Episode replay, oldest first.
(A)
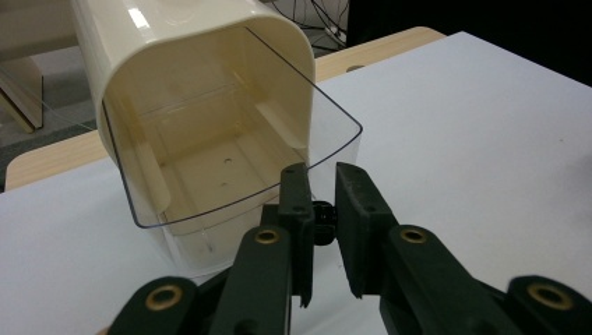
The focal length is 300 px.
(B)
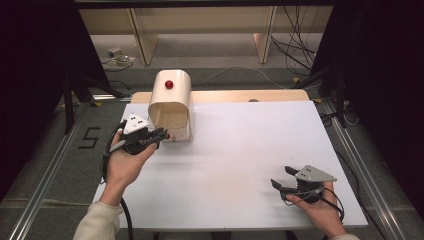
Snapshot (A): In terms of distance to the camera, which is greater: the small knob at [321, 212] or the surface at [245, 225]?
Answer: the surface at [245, 225]
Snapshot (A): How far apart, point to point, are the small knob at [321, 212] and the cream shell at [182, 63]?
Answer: 25.0 centimetres
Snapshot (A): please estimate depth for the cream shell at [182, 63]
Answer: 29.2 centimetres
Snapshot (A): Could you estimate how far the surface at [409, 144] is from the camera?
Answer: 39.8 centimetres
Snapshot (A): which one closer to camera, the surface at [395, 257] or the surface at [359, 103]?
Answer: the surface at [395, 257]
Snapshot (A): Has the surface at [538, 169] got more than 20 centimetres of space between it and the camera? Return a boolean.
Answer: true
